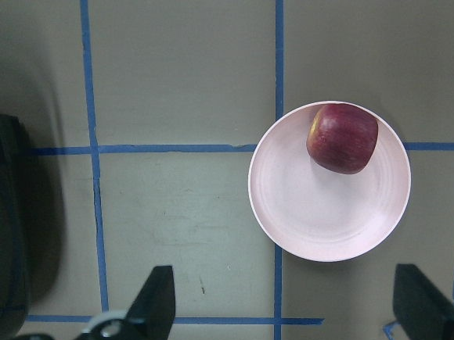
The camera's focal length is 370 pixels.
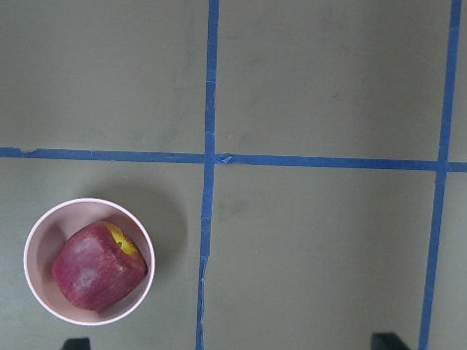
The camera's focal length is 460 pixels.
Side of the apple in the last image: left.
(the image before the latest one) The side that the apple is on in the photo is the right.
